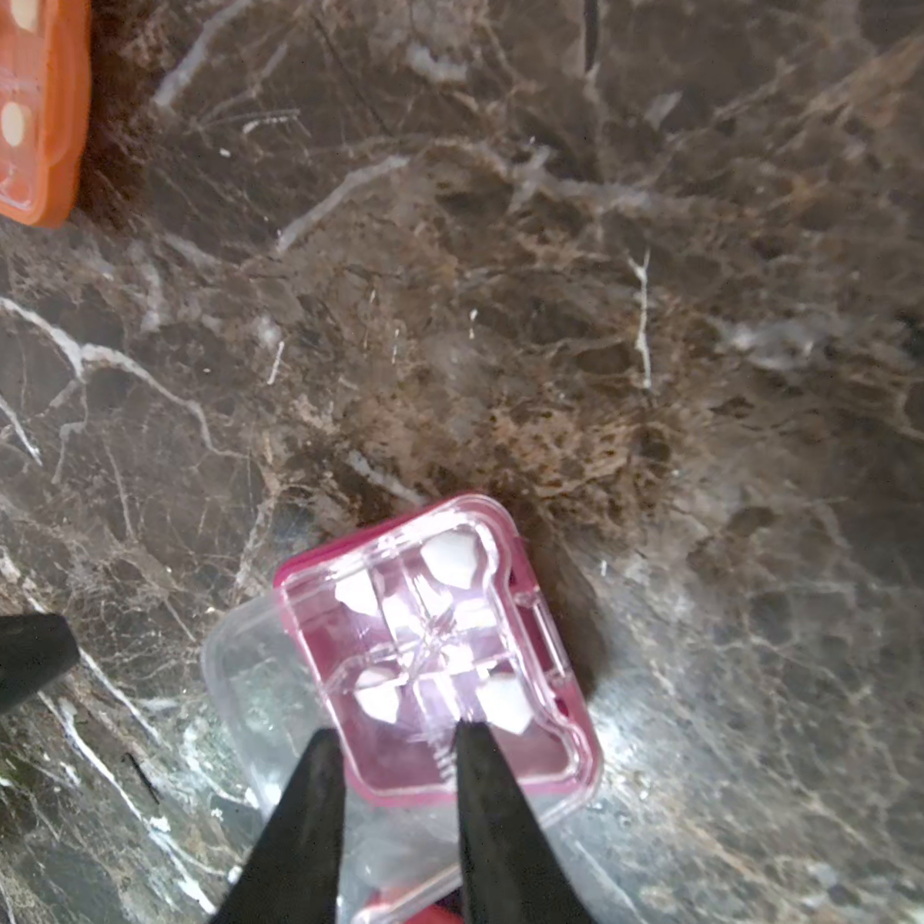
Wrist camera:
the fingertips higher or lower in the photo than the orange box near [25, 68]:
lower
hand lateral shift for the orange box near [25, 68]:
11.1 centimeters to the left
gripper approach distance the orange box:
11.8 centimeters
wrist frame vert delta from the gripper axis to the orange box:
11.5 centimeters up
